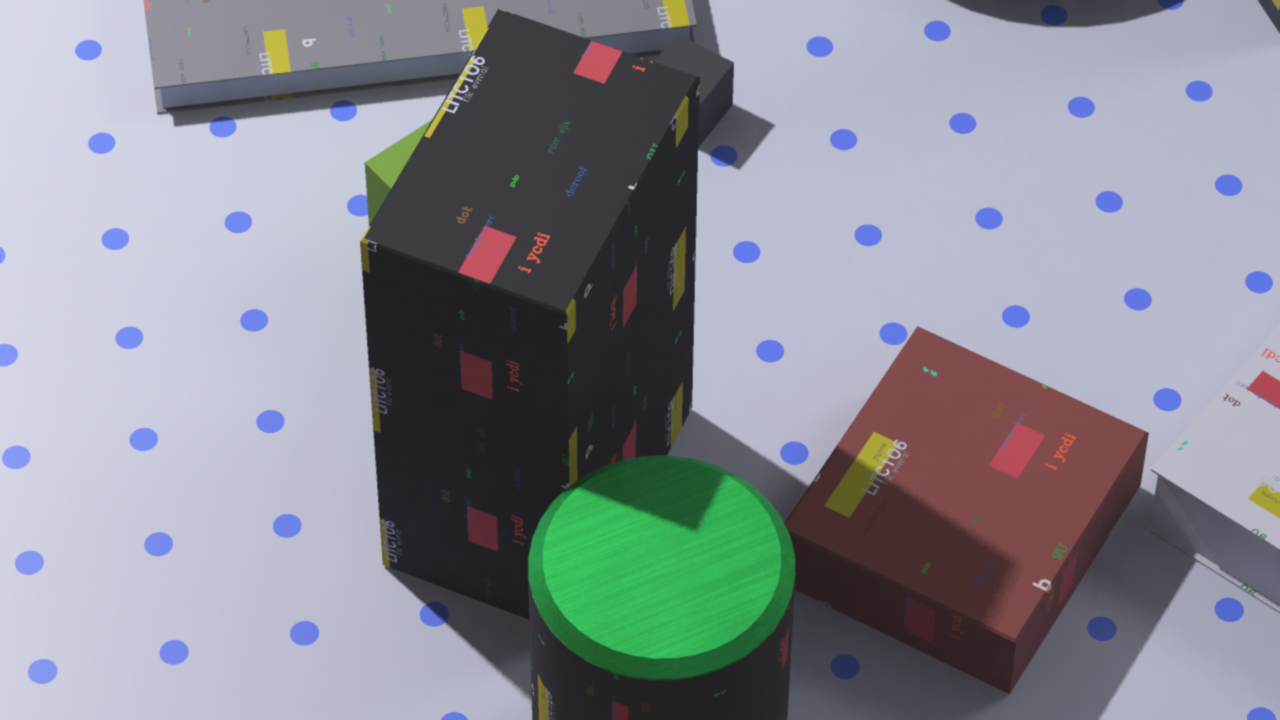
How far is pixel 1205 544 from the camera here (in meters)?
1.46

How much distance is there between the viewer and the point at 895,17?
1.59 m

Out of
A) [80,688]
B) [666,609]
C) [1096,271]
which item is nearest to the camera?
[666,609]

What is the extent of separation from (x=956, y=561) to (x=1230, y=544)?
3.41 inches

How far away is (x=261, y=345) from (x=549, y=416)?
0.18m

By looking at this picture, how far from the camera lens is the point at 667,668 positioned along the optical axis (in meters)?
1.31

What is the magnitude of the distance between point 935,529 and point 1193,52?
0.23m

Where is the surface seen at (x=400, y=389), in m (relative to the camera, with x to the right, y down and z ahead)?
(-0.068, 0.008, 1.381)

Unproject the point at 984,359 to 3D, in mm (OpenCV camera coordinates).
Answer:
(105, 0, 1472)

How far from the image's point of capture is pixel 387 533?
1446 mm

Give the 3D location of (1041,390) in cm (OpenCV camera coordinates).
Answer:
(12.2, 0.9, 146.5)

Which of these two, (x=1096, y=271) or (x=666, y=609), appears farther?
(x=1096, y=271)

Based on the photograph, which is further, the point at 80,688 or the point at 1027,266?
the point at 1027,266

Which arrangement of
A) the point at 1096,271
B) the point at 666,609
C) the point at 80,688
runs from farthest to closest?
1. the point at 1096,271
2. the point at 80,688
3. the point at 666,609

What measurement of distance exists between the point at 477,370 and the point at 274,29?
0.819 feet

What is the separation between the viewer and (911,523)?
1.44 m

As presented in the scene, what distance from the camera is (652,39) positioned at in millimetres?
1575

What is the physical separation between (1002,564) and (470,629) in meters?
0.16

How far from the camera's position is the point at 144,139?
1.56 m

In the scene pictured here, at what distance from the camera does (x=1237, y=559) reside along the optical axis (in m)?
1.45

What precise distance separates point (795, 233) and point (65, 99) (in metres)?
0.24

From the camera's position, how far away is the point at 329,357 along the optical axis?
150.8cm
